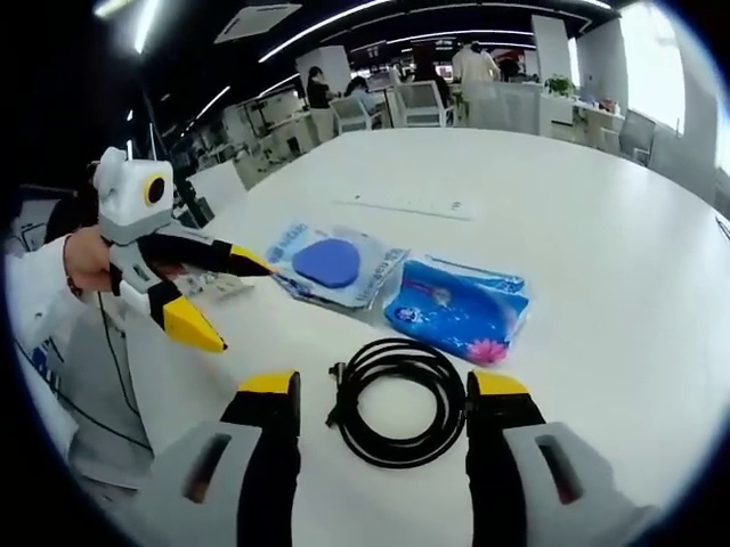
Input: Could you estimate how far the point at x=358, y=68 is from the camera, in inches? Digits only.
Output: 105.9
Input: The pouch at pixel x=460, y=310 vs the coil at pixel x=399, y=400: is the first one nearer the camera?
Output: no
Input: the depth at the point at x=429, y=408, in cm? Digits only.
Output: 17.3
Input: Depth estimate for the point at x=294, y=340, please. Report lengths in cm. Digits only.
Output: 25.4
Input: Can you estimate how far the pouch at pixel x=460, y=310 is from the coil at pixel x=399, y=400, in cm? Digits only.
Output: 10.4
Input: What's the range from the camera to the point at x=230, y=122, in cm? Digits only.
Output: 395.2
